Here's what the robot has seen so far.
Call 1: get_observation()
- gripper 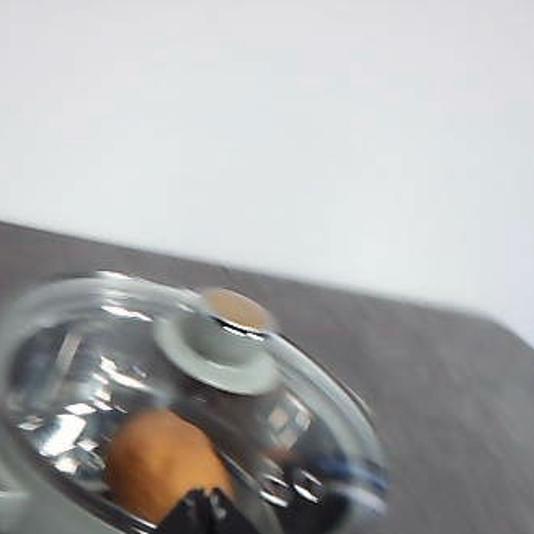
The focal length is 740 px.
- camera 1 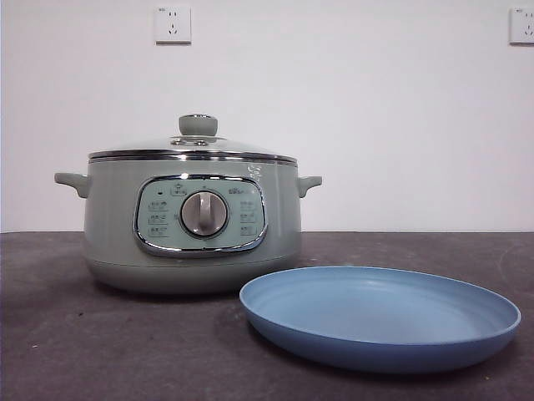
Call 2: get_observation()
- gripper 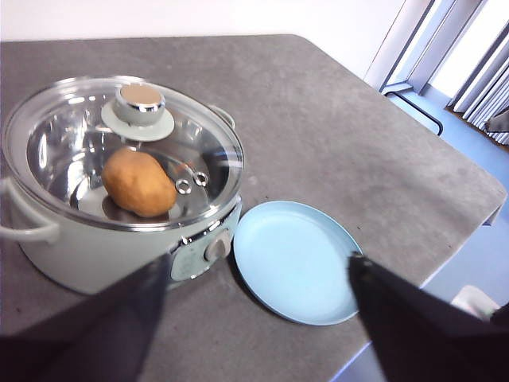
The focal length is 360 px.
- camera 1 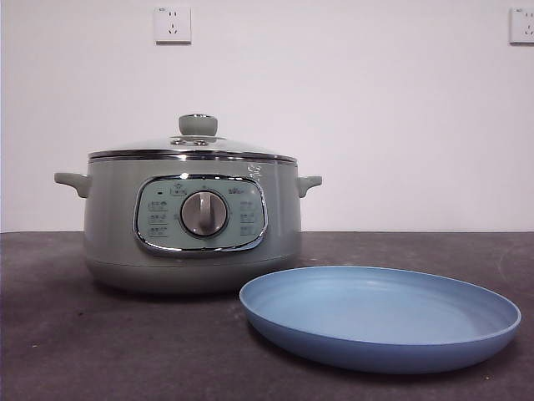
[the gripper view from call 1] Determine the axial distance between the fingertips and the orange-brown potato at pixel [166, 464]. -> 24.1 cm
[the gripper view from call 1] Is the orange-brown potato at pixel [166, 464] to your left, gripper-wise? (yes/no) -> yes
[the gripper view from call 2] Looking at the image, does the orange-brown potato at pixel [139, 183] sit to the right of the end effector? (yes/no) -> no
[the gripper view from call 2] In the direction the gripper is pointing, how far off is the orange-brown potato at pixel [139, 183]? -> 25.4 cm
